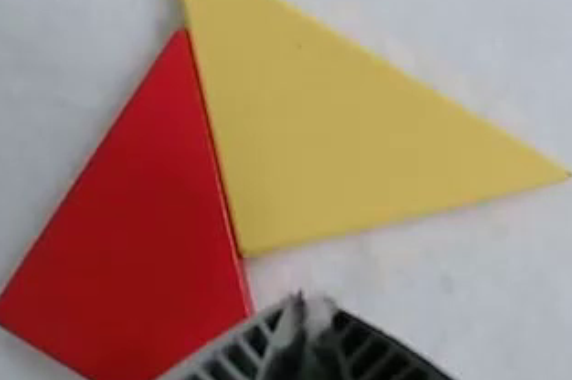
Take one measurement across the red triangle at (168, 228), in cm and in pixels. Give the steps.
Real size ≈ 3.7 cm
Opposite edges: (82, 171), (244, 279)
Size in the image = √((244 − 82)² + (279 − 171)²) = 195 px
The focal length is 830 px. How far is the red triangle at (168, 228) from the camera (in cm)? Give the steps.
Depth = focal length × real size / size in the image = 830 × 3.7 / 195 = 15.7 cm
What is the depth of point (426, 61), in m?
0.16
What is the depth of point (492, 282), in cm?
15.9
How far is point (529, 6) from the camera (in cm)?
16.1
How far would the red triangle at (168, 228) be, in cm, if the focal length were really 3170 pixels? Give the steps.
Depth = focal length × real size / size in the image = 3170 × 3.7 / 195 = 60.1 cm
